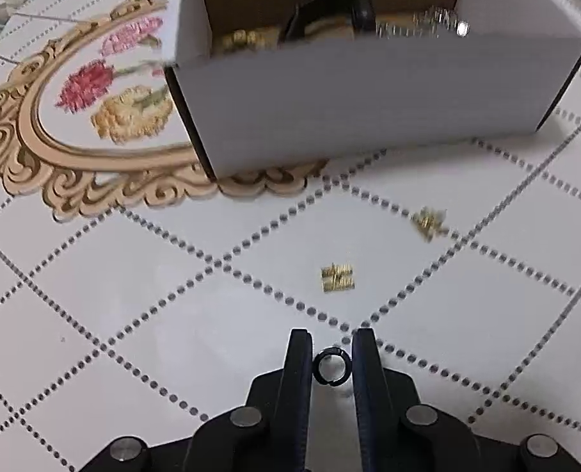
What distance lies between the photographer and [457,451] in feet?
0.212

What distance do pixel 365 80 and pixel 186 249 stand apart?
0.334ft

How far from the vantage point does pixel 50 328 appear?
15.6 centimetres

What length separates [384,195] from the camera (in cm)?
17.2

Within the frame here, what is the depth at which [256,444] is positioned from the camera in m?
0.076

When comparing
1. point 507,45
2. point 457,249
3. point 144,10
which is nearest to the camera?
point 507,45

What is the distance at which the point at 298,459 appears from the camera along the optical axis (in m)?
0.074

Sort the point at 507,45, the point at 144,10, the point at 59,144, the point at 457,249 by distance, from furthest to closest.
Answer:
the point at 144,10 → the point at 59,144 → the point at 457,249 → the point at 507,45

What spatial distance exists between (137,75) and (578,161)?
0.269 m

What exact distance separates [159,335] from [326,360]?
69 millimetres

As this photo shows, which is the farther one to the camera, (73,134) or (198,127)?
(73,134)

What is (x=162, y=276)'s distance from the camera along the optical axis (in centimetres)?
16.3

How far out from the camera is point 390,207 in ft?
0.556

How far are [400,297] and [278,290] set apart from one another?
0.163ft

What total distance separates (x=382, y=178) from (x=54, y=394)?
0.181 m

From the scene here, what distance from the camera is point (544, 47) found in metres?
0.124

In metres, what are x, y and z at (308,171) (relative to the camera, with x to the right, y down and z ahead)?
(0.008, -0.030, 0.180)

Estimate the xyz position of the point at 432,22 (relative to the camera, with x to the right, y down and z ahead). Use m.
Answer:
(0.092, -0.143, 0.221)

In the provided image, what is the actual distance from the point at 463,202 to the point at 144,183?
15.3cm

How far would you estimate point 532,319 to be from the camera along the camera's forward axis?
0.142 meters

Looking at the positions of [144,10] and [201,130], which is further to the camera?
[144,10]

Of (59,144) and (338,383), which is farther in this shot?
(59,144)

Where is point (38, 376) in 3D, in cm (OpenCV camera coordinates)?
(-11.9, 6.4, 14.7)
